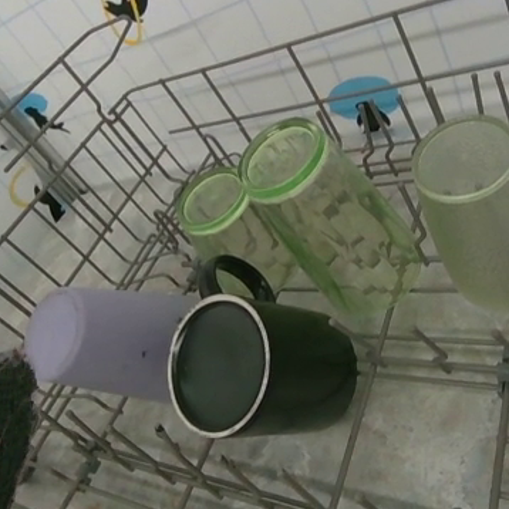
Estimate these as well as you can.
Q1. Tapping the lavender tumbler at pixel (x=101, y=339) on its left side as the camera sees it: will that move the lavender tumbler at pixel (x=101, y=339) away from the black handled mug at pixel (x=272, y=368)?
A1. no

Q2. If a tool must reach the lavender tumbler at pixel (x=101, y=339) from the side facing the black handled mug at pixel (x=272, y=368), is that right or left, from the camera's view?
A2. right

